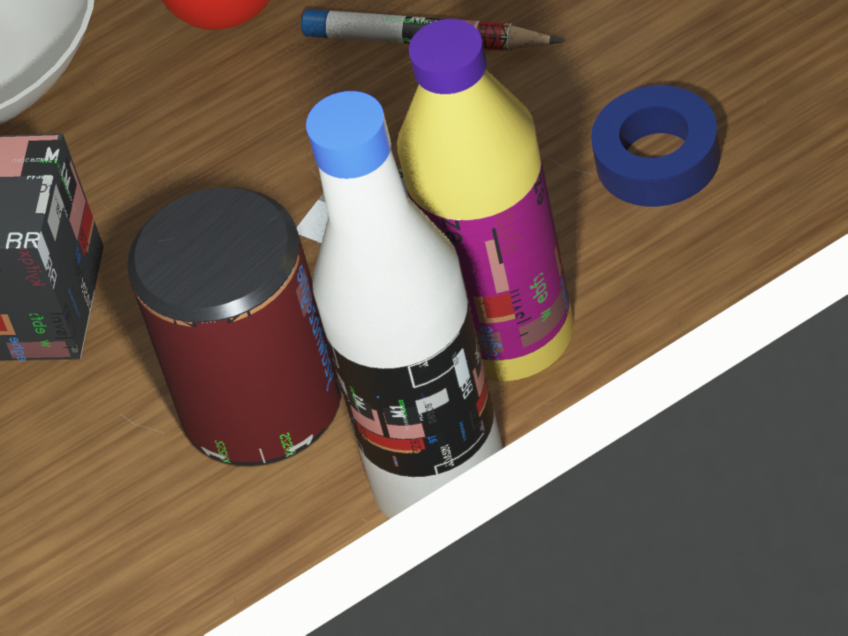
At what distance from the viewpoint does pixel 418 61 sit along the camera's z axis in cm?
133.7

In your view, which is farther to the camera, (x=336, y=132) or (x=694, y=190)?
(x=694, y=190)

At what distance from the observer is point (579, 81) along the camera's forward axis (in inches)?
61.81

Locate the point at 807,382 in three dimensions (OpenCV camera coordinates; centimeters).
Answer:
(12.8, 2.1, 110.1)

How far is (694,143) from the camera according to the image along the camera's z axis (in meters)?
1.508

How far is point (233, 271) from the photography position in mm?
1383

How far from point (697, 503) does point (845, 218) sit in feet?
1.340

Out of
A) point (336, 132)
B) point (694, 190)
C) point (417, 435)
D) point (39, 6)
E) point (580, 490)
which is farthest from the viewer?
point (39, 6)

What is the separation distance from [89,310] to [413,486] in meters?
0.214

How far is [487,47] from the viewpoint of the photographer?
62.43 inches

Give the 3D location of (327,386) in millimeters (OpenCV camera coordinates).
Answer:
(-42, 30, 1446)

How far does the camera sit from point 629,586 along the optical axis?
1.118 m

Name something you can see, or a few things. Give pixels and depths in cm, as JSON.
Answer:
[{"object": "bottle", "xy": [395, 315], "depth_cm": 130.9}, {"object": "marker", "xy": [409, 26], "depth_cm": 159.3}]

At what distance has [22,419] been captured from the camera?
1.494 m

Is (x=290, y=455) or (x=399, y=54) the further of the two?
(x=399, y=54)

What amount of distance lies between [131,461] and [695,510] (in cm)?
42.1

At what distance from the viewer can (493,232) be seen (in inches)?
54.59
